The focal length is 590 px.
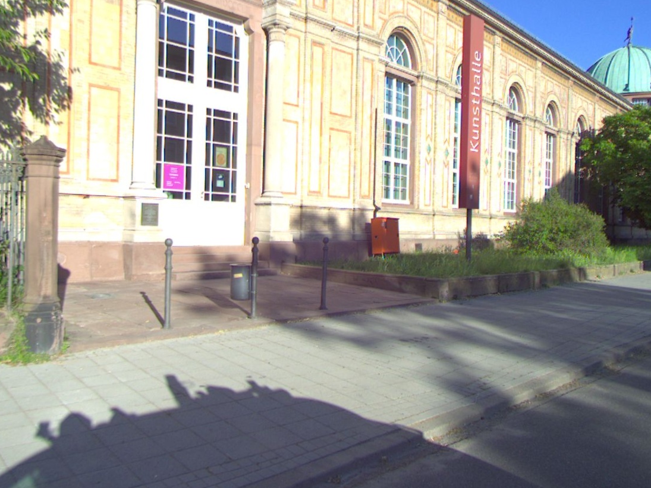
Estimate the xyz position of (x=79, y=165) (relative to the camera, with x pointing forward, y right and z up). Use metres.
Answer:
(10.89, -4.70, 1.44)

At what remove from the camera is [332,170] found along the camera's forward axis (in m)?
16.2

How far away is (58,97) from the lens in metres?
10.5

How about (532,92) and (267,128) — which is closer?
(267,128)

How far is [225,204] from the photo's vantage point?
45.8 ft

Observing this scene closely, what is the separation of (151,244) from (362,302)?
14.7 ft

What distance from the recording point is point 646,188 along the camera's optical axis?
102 ft

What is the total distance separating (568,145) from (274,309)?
1139 inches

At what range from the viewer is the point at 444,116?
72.7 ft

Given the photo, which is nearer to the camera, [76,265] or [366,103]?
[76,265]

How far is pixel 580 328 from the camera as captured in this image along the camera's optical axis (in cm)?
863

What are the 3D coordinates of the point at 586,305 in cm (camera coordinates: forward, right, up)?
(1110, 464, -106)

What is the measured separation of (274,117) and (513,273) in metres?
6.33

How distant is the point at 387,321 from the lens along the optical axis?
843 cm

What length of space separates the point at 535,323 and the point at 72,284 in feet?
25.1

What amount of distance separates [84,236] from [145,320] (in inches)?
173

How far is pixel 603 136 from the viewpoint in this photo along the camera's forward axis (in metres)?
34.8

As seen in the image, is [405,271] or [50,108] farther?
[405,271]

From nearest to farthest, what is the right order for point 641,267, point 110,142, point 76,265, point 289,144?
point 76,265 → point 110,142 → point 289,144 → point 641,267

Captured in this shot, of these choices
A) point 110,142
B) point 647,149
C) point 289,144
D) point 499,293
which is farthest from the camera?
point 647,149

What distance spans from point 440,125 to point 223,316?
16.1 meters

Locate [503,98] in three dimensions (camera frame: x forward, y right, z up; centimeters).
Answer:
(2622, 761, 608)

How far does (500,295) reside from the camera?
39.1 ft
